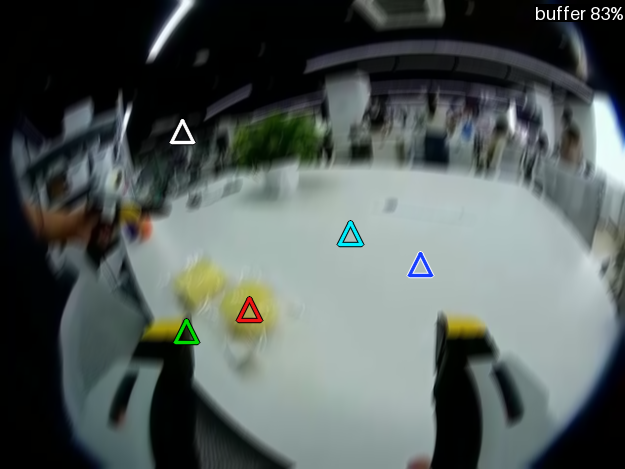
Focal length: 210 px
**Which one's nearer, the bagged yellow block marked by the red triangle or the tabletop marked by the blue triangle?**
bagged yellow block

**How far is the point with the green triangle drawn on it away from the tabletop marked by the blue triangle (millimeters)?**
350

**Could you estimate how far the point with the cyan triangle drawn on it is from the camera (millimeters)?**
461

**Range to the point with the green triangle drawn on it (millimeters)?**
84

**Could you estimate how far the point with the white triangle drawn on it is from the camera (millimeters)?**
4790

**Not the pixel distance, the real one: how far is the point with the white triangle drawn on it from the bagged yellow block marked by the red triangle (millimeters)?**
6767

